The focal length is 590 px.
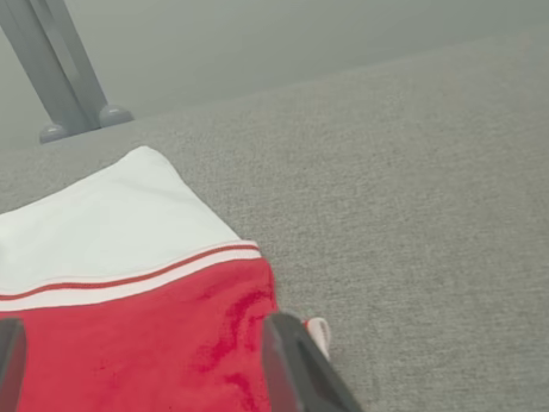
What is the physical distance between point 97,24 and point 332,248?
501 millimetres

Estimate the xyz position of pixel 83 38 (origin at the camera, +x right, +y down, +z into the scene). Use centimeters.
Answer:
(-21.2, -18.8, 65.1)

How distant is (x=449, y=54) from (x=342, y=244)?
0.17m

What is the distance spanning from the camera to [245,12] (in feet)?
2.11

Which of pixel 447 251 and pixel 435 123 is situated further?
pixel 435 123

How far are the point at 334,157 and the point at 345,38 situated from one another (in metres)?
0.40

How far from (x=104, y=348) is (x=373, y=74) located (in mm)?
233

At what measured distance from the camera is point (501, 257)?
0.23 metres

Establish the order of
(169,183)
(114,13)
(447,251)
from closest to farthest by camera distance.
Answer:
(447,251) < (169,183) < (114,13)

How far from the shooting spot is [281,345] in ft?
0.33

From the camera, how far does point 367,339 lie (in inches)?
8.09

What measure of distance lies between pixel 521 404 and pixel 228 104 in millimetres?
259

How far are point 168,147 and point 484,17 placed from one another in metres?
0.43

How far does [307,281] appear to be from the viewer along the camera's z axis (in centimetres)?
23.1

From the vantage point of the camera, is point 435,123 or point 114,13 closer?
point 435,123

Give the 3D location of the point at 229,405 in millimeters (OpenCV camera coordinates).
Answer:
(-14, 63, 182)

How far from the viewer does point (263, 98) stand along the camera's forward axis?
379 mm

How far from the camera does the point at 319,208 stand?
0.872 ft

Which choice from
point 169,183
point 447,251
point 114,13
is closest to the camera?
point 447,251

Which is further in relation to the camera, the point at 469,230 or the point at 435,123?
the point at 435,123

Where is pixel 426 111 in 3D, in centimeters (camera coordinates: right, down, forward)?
(7.1, -4.5, 31.7)

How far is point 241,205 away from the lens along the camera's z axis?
0.918 ft

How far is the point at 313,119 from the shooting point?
33.7 cm
